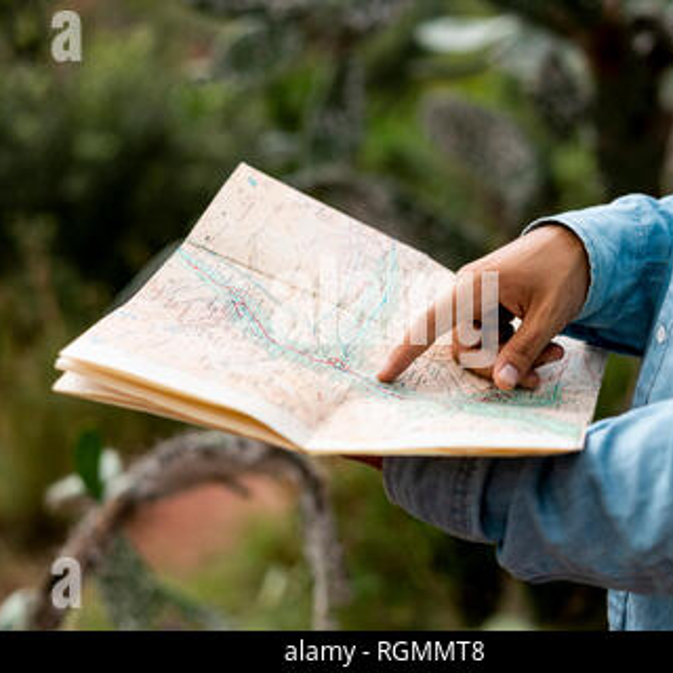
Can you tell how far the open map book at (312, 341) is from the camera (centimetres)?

117.7

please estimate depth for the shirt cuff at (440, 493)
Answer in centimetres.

106.6

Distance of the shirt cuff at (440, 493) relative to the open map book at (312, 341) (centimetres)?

17.9

